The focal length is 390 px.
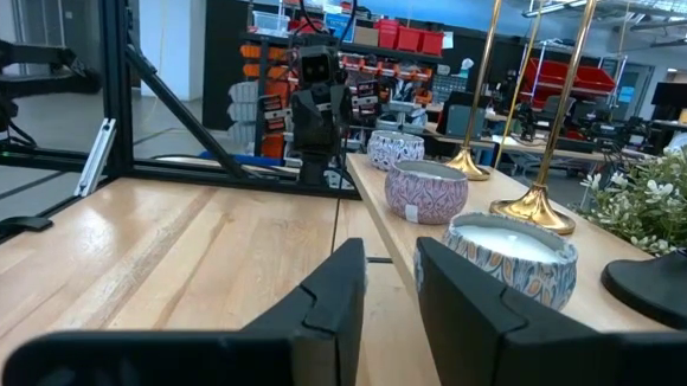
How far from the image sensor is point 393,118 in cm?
232.6

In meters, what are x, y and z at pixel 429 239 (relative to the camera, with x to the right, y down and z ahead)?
(0.023, 0.013, 0.104)

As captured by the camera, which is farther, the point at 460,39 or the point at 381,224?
the point at 460,39

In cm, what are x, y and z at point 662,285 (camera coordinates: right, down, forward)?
(17.1, 5.0, 20.0)

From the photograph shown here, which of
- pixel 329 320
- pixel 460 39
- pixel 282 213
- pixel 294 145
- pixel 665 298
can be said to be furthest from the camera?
pixel 460 39

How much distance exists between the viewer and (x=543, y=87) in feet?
11.90

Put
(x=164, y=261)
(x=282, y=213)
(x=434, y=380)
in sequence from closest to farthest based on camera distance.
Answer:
1. (x=434, y=380)
2. (x=164, y=261)
3. (x=282, y=213)

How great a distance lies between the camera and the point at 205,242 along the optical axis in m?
0.52

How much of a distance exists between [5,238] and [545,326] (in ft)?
2.00

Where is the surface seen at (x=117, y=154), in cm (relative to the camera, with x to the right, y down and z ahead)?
(-41.4, -7.1, 70.4)

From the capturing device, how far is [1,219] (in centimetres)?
51.9

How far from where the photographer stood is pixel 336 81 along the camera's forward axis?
59.0 cm

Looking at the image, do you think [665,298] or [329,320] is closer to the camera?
[329,320]

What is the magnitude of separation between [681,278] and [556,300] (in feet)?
0.33

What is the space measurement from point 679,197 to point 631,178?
0.158 feet

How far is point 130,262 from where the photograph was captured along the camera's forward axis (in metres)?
0.46

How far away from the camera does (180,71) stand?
3845 millimetres

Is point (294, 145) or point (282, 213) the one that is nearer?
point (282, 213)

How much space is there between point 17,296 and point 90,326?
0.09 m

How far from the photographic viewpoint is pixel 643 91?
408.4 cm

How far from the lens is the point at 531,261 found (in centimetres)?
15.2

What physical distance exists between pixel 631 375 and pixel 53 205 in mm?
704

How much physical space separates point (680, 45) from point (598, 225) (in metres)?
5.36
